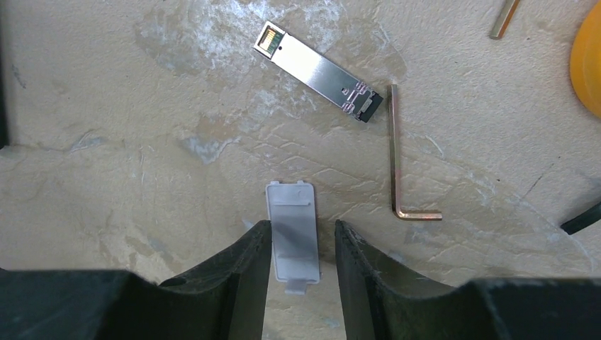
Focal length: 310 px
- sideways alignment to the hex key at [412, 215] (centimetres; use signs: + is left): -5
